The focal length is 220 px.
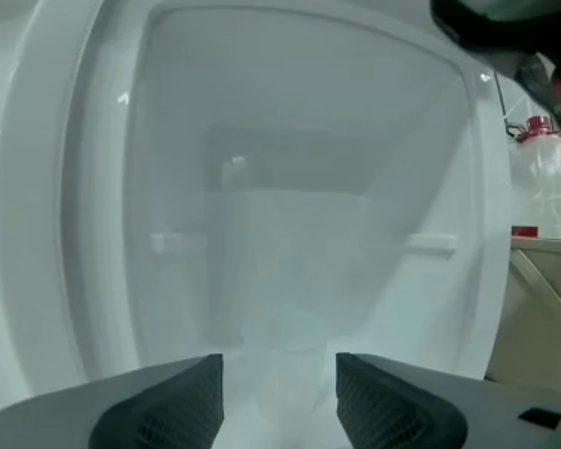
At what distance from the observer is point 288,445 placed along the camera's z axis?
0.244 m

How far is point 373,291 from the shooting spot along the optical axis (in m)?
0.280

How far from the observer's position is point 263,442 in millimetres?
241

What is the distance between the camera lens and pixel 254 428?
0.793 feet

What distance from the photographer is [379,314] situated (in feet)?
0.909

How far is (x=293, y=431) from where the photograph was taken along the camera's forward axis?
0.812ft

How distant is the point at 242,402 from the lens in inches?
9.57
